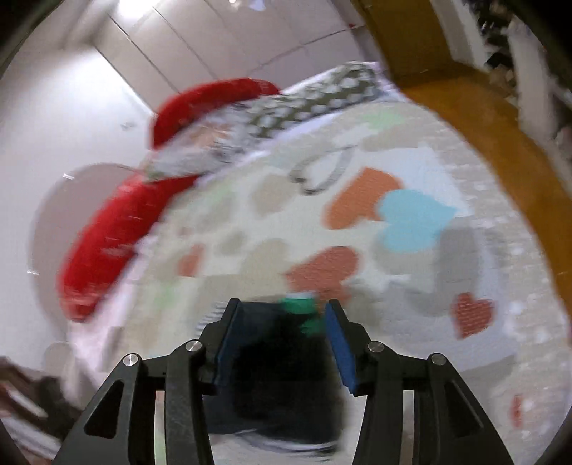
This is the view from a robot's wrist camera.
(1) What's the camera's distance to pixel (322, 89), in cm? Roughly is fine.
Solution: It's roughly 48 centimeters from the lens.
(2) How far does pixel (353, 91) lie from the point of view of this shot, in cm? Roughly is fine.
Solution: 44 centimeters from the camera.
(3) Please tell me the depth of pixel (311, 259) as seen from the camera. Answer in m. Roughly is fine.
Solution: 0.27 meters or so.
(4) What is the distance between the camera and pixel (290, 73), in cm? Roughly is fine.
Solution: Estimated at 152 centimeters.
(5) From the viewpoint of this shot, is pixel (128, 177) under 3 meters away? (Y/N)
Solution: Y.
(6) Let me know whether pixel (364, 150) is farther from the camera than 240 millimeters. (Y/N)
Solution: Y.
